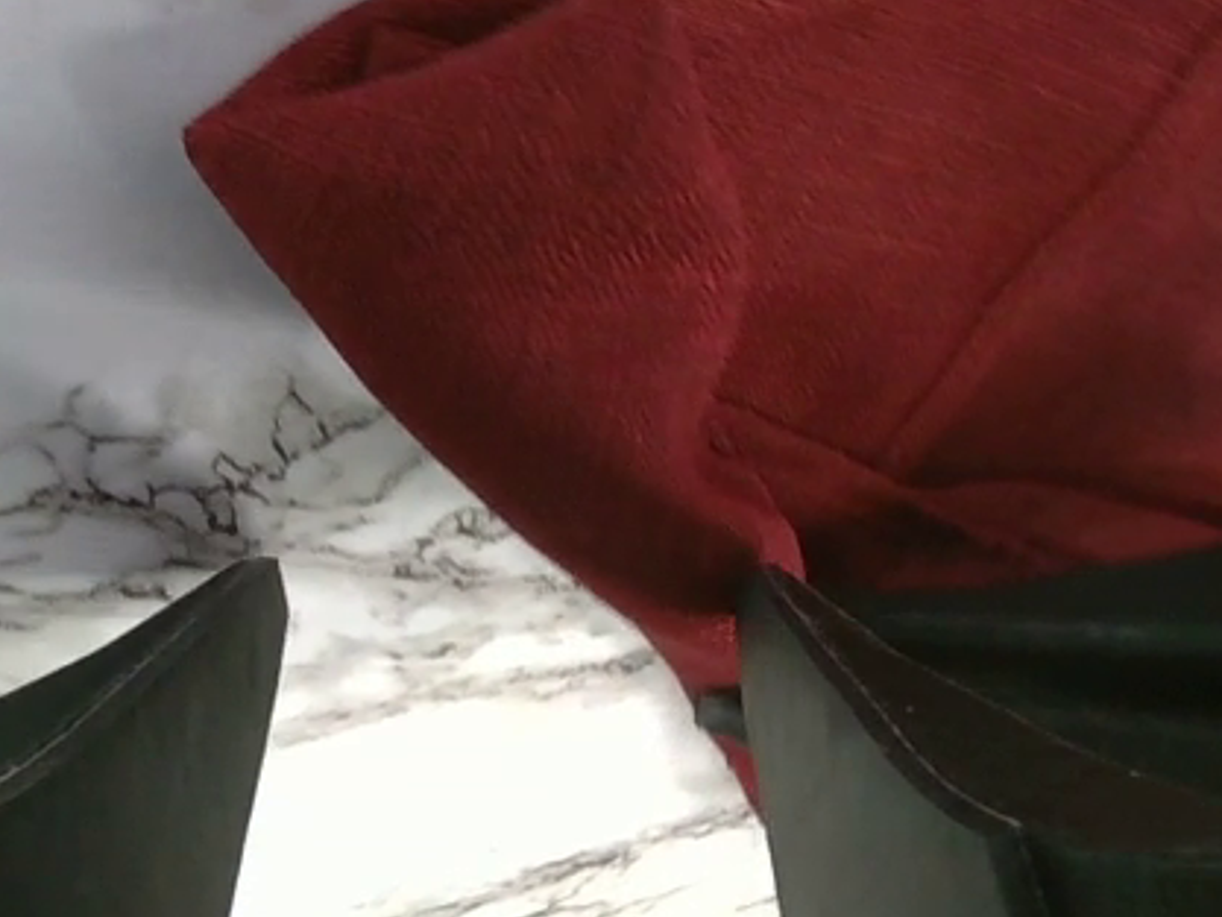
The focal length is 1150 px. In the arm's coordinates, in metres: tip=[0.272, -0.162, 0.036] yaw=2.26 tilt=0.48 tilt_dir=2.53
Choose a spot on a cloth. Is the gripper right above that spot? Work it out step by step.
Cloth: pixel (953, 183)
Going straight down, the gripper lands at: (443, 485)
Error right in the picture ≈ 0.076 m
Error up in the picture ≈ 0.033 m
Picture right, in the arm's axes = (cos(yaw), sin(yaw)) = (cos(2.26), sin(2.26)) = (-0.636, 0.772)
Picture up, in the arm's axes = (-sin(yaw), cos(yaw)) = (-0.772, -0.636)
Move = error right * picture right + error up * picture up = 0.076 * (-0.636, 0.772) + 0.033 * (-0.772, -0.636) = (-0.074, 0.038) m
Goal = tip + move = (0.272, -0.162) + (-0.074, 0.038) = (0.198, -0.124) m
Distance to move = sqrt((-0.074)^2 + 0.038^2) = 0.083 m
Lined up (within 0.02 m)? 0.083 >= 0.02, so no
